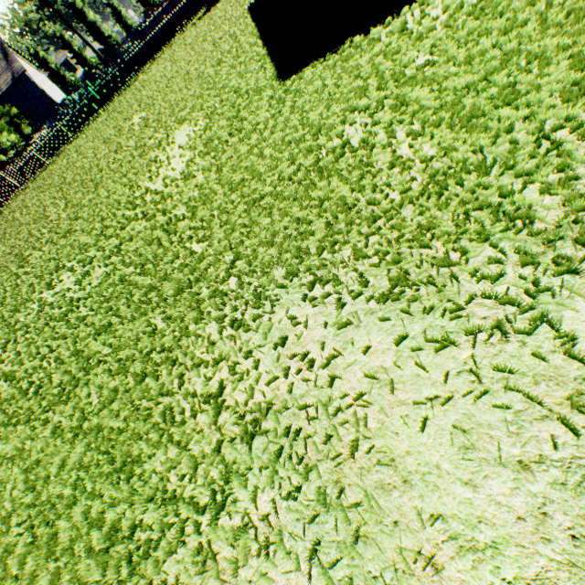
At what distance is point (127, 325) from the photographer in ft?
12.5

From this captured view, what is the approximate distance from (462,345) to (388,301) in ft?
1.88

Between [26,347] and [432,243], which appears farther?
[26,347]

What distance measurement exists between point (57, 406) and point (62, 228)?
657cm

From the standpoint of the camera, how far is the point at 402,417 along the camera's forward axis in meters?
1.76

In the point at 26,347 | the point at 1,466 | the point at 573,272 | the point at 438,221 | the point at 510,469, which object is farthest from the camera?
the point at 26,347

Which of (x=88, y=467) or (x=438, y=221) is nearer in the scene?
(x=438, y=221)

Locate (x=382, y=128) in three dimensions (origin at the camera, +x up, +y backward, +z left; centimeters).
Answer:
(181, -323, -99)

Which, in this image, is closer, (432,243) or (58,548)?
(432,243)

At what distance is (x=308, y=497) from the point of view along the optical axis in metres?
1.80

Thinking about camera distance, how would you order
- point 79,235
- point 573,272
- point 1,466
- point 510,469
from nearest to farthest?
point 510,469
point 573,272
point 1,466
point 79,235

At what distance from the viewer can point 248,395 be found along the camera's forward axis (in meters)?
2.31

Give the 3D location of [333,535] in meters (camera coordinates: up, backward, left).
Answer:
(-1.36, -1.64, -0.23)

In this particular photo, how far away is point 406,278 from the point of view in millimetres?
2174

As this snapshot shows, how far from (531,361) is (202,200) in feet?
14.3

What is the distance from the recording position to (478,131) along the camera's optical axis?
97.4 inches

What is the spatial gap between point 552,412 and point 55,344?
19.7ft

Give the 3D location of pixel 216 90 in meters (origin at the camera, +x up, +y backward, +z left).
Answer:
(5.13, -7.41, 1.93)

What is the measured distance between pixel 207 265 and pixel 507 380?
124 inches

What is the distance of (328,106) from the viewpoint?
4.02m

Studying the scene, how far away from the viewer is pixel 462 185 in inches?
91.0

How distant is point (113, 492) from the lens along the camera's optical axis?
2514mm

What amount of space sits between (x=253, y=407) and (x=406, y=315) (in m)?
1.33
